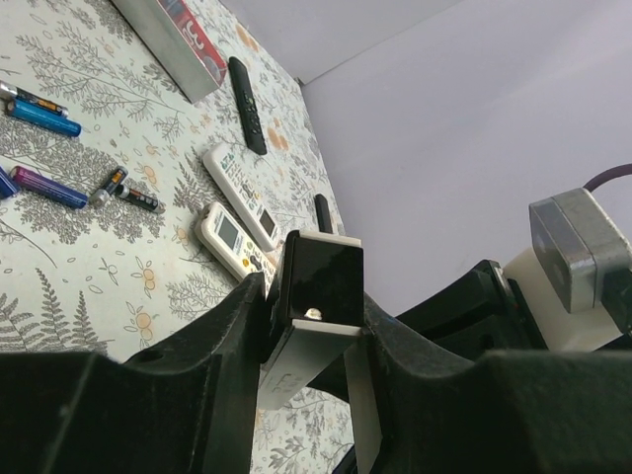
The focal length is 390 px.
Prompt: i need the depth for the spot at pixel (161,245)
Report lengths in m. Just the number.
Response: 0.315

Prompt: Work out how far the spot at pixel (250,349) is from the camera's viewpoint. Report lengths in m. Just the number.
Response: 0.111

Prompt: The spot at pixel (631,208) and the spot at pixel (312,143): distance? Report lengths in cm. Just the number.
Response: 60.0

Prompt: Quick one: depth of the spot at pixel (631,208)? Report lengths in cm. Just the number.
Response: 66.7

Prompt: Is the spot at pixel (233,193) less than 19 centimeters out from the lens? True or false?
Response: False.

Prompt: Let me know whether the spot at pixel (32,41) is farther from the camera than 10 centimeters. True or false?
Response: True.

